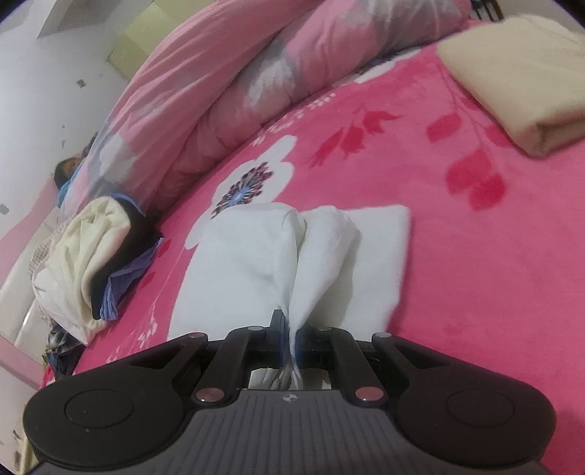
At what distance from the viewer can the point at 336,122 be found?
0.391m

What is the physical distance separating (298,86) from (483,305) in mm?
548

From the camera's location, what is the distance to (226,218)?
0.226 meters

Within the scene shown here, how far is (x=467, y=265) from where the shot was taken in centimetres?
14.2

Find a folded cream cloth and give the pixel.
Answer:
(523, 77)

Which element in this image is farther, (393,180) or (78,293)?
(78,293)

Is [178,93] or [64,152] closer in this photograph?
[178,93]

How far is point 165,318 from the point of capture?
1.131ft

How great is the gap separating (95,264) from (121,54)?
7.436ft

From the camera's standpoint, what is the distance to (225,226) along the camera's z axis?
22.3cm

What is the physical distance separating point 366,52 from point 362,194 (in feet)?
1.397

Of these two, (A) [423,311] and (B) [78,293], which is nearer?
(A) [423,311]

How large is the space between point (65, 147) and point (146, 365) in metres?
1.999

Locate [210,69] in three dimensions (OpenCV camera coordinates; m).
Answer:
(-0.168, -0.386, 0.470)

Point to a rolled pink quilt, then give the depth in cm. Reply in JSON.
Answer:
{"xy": [219, 84], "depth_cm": 50.8}

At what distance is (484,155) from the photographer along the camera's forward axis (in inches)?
7.13

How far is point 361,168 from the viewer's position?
28.2 centimetres

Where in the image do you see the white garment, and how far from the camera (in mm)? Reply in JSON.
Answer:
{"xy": [278, 256], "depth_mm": 166}

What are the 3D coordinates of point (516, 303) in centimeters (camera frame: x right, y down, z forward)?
(12.2, 2.8, 10.8)

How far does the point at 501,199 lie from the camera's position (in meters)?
0.149
